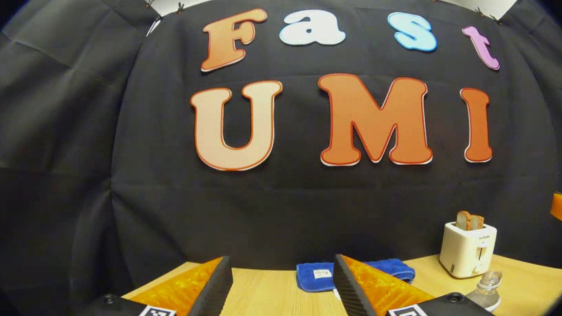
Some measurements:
* **distance from camera to the spot at pixel (337, 300):** 450 mm
* **depth to the spot at pixel (145, 45):** 731 mm
* **farther from viewpoint the spot at pixel (313, 287) vs the spot at pixel (188, 19):** The spot at pixel (188, 19)
* **the spot at pixel (133, 197) camera depth:** 662 mm
* **lens-to-spot at pixel (168, 122) distance:** 720 mm
* **the spot at pixel (441, 59) depth (from camera):** 571 mm
